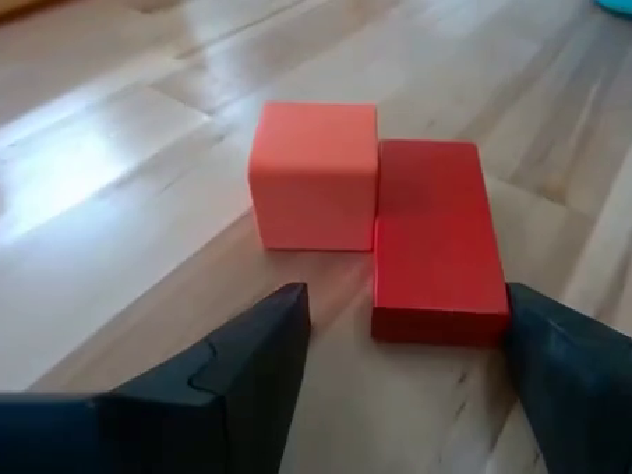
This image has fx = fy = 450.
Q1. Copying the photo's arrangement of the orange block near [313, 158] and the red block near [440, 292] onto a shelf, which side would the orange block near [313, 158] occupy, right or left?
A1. left

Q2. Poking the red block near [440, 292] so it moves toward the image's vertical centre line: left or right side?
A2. right

